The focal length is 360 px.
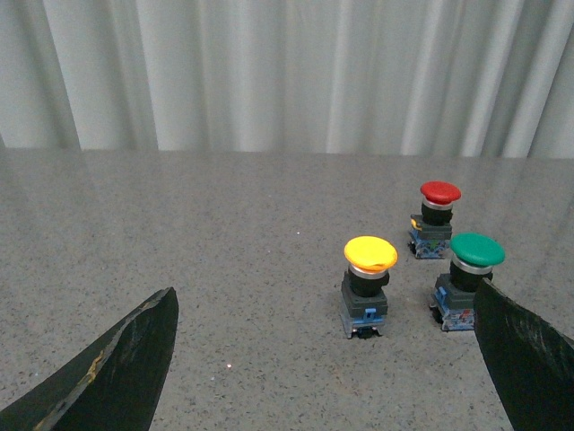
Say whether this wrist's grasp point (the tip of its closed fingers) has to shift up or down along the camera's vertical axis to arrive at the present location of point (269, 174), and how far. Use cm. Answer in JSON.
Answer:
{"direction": "up", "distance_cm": 9.7}

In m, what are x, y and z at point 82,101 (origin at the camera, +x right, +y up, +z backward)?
(-0.364, 0.211, -0.632)

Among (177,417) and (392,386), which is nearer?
(177,417)

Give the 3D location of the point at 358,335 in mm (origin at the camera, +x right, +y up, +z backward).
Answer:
(57, -91, -284)

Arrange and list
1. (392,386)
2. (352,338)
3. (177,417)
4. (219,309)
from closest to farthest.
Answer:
1. (177,417)
2. (392,386)
3. (352,338)
4. (219,309)

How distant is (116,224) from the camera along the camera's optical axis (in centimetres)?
43.8

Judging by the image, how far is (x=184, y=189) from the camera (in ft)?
1.73

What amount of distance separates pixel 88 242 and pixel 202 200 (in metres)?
0.15

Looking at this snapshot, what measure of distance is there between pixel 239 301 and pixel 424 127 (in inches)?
20.25

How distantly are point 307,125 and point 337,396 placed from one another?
51.9cm

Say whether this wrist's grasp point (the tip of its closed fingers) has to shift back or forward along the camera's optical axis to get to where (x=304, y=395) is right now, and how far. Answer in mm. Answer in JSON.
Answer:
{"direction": "forward", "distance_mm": 138}

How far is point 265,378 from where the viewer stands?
251 millimetres

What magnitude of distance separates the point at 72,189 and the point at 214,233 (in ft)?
0.87

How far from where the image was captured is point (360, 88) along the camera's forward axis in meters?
0.63

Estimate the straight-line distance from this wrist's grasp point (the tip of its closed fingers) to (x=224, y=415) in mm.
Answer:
169

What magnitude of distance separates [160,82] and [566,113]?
714 mm

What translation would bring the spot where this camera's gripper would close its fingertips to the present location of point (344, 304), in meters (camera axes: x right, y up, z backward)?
(0.037, -0.046, -0.184)

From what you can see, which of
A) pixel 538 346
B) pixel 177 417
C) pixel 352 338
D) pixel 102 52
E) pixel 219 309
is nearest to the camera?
pixel 538 346

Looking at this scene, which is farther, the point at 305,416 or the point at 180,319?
the point at 180,319

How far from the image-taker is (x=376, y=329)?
0.29 metres

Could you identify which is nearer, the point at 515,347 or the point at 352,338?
the point at 515,347

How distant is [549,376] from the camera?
74mm

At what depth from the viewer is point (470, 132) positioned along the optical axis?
0.66 meters

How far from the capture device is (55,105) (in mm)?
681

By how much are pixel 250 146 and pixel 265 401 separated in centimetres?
51.2

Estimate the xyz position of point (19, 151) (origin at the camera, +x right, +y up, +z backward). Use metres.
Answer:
(-0.517, 0.134, -0.685)

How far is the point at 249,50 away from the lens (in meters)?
0.59
